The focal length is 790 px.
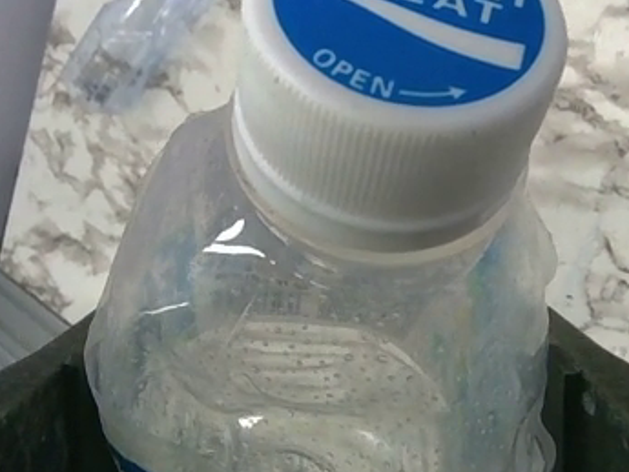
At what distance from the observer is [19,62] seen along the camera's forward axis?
0.742 metres

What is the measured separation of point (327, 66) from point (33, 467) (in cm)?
5.6

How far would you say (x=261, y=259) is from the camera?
96 mm

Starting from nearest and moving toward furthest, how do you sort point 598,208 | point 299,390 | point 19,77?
point 299,390 → point 598,208 → point 19,77

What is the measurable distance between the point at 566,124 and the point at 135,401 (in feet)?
1.182

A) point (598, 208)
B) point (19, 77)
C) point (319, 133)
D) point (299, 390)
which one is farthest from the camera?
point (19, 77)

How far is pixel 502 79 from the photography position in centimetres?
7.7

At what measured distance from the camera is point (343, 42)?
0.256 ft

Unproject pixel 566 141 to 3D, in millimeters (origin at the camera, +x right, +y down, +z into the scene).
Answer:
(136, -51, 418)

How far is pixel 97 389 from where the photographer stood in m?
0.108

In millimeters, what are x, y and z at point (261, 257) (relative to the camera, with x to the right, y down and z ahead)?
(-6, 3, 95)

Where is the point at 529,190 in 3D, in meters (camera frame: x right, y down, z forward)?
(0.119, -0.025, 0.431)

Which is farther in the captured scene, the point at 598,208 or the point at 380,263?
the point at 598,208

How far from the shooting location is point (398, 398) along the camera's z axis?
9.8 centimetres

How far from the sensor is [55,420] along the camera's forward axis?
3.87 inches

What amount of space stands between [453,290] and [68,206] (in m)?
0.640

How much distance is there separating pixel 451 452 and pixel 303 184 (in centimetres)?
4.1

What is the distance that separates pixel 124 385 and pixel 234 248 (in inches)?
0.99

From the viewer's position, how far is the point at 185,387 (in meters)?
0.101

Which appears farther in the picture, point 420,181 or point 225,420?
point 225,420

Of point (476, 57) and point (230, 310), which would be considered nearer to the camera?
point (476, 57)

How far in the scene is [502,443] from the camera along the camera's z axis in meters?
0.104
